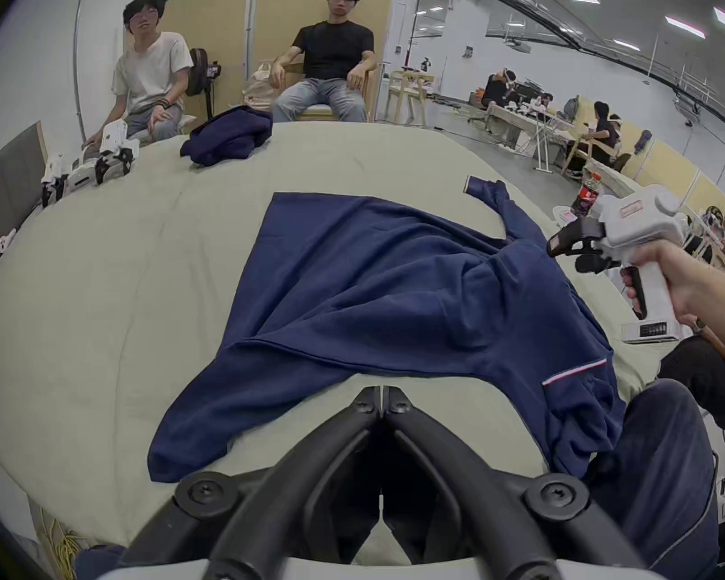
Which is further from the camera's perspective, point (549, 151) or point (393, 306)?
point (549, 151)

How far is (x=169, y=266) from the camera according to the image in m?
0.311

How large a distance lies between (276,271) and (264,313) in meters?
0.058

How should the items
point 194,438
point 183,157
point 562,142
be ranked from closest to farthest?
point 194,438 < point 183,157 < point 562,142

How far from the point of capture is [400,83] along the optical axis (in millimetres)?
2548

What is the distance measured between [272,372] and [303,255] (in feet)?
0.501

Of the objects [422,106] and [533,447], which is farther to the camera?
[422,106]

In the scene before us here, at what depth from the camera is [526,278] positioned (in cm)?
27.8

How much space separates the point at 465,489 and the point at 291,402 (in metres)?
0.194

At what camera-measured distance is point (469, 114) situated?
424.5 cm

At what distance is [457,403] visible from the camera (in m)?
0.228

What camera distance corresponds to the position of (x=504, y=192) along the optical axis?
0.526m

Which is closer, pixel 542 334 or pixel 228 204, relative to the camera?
pixel 542 334

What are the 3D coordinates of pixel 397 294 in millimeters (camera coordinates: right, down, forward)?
(38, 5, 277)

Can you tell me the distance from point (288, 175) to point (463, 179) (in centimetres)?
43.6

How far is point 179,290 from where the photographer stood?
287 mm

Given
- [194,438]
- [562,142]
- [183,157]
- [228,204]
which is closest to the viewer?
[194,438]

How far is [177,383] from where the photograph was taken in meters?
0.212

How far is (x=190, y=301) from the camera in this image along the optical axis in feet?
0.913

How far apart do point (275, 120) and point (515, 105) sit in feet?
13.428

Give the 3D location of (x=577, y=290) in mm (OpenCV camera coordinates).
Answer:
(386, 7, 355)

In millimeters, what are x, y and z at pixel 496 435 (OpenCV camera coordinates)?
(129, 146, 205)

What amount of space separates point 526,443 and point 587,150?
3.910 m
